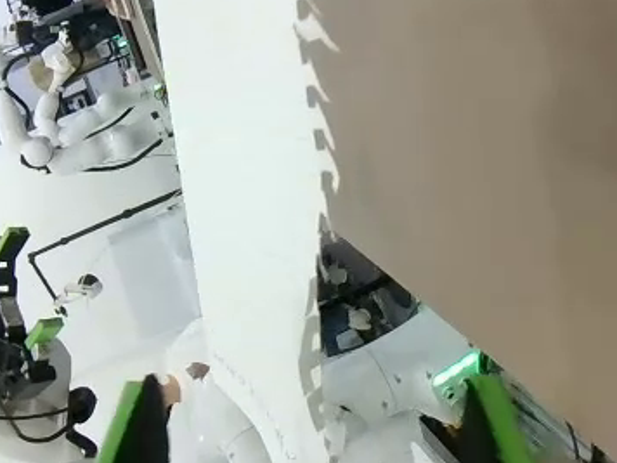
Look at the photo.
Roughly how much farther back than the spot at column 543, row 328 is the spot at column 144, row 254, in inches? Number only.
101.2
Camera-to-spot at column 141, row 255 range, in inches? Number only.
117.7
Is the spot at column 155, row 286 nearer to the point the photo was taken from than the spot at column 338, row 391?
No
Estimate the camera's range to the spot at column 333, row 371. I need it in inches. Number only.
34.7
At what distance from the camera does the spot at column 567, row 2 appear, in inches? Number only.
10.7
